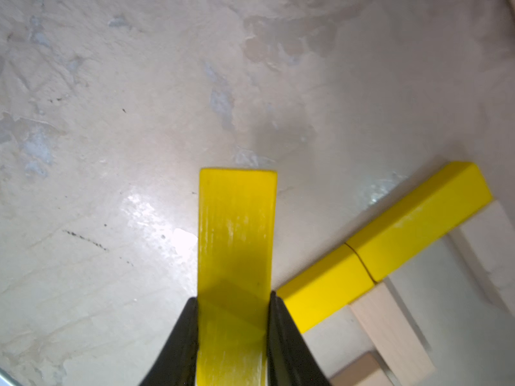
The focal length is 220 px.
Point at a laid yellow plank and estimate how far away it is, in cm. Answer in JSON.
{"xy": [444, 201], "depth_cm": 14.2}
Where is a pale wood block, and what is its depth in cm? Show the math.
Pixel: (377, 312)
Endpoints: (375, 347), (410, 325)
Apparent size = sqrt((410 - 375)^2 + (347 - 325)^2) = 41 px
Real size: about 3.0 cm
Depth = focal length * real size / apparent size = 220 * 3.0 / 41 = 16.1 cm
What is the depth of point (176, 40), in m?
0.134
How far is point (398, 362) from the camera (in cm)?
16.4
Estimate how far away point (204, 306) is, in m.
0.083
